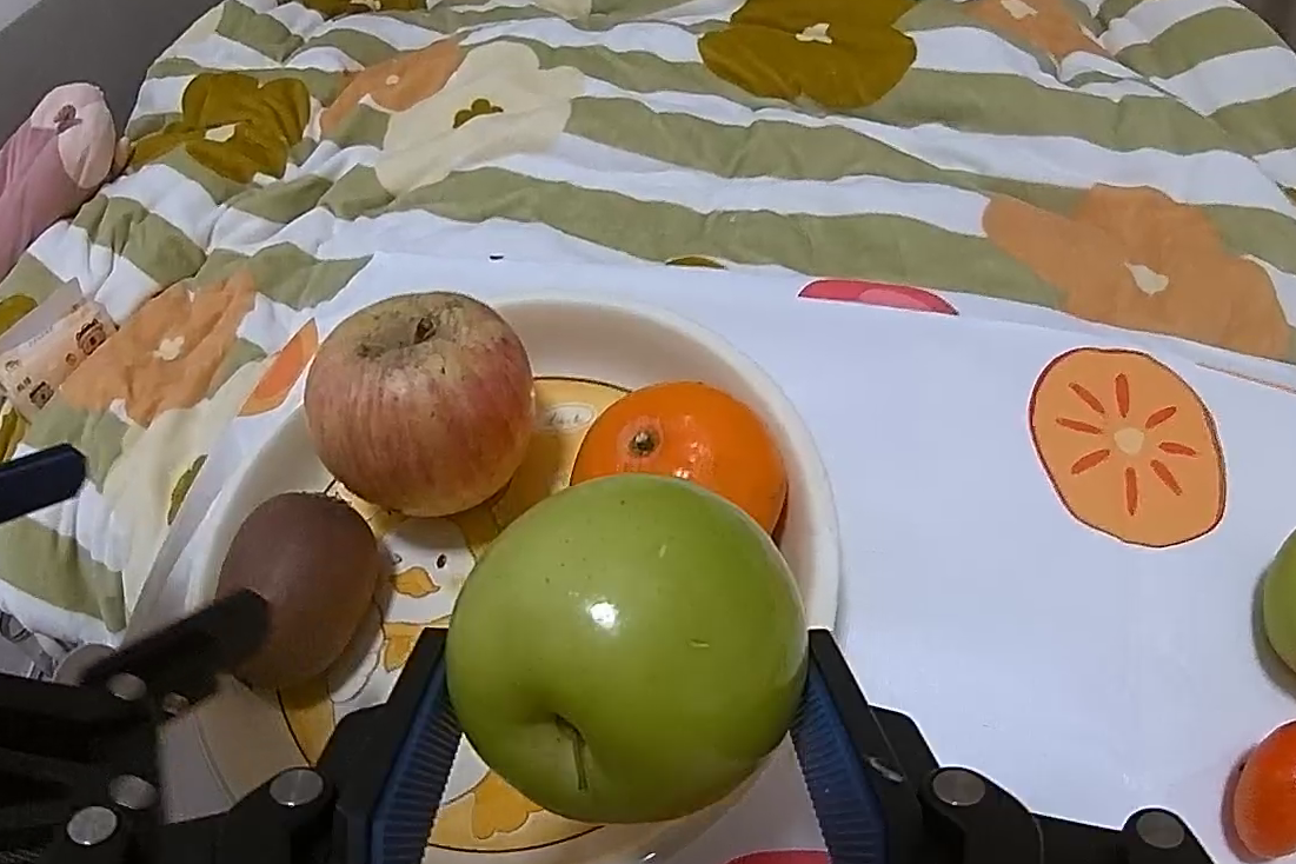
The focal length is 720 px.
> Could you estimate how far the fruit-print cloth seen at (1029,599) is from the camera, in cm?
18.7 cm
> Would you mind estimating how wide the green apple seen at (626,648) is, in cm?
5.3 cm
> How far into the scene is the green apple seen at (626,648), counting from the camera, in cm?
8.8 cm
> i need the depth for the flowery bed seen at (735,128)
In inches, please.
26.2 in
